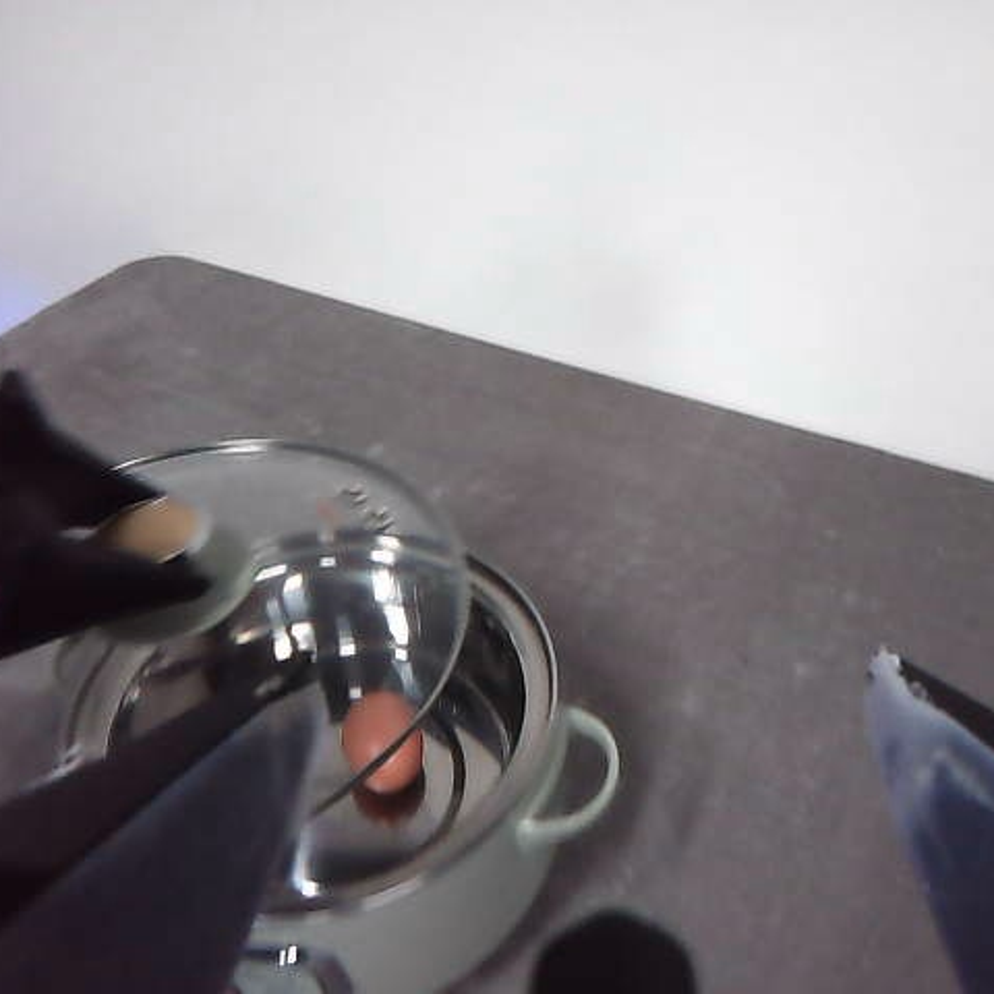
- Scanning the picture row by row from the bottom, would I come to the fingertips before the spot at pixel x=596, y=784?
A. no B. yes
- A
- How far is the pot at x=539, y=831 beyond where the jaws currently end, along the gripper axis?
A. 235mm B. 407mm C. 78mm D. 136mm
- A
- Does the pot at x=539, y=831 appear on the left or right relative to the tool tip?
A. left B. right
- A
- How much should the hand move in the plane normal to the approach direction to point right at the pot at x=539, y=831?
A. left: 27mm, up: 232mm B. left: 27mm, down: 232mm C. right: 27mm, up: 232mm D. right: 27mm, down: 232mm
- B
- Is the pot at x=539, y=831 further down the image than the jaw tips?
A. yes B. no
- A
